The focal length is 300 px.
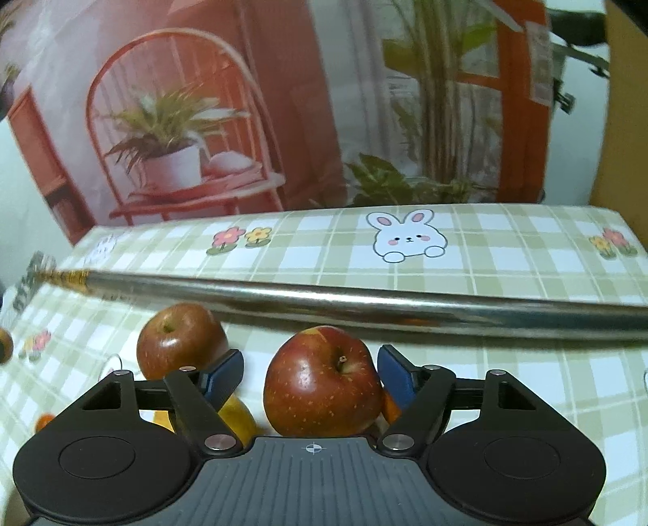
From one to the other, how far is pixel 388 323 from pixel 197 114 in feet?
1.59

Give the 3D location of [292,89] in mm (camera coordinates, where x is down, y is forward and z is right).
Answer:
(-307, 409, -32)

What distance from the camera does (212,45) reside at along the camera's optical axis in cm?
35.4

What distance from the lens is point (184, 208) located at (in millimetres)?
599

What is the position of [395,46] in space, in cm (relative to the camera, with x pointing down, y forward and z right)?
(-34.7, 33.2, 12.2)

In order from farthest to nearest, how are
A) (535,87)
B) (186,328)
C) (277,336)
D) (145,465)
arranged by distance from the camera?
(535,87), (277,336), (186,328), (145,465)

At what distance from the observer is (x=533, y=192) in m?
0.43

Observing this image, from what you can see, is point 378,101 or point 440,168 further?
point 440,168

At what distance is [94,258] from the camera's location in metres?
0.40

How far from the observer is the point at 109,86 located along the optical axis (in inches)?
15.59

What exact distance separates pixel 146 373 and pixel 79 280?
0.849 ft

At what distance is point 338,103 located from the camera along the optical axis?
0.42 m

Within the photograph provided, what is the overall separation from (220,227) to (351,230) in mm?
170

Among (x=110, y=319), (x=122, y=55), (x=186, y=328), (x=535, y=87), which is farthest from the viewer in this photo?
(x=122, y=55)

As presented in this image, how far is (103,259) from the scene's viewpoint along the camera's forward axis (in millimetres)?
385

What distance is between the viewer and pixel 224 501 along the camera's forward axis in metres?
0.04

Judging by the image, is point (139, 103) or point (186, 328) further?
point (139, 103)

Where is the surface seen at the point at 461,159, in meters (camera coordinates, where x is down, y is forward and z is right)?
(-0.208, 0.436, 0.249)

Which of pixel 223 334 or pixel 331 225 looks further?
pixel 331 225

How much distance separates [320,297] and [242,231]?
0.18 metres

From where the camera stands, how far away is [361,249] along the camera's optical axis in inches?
11.09

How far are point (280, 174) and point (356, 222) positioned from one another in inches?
10.65

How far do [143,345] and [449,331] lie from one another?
20.1 centimetres
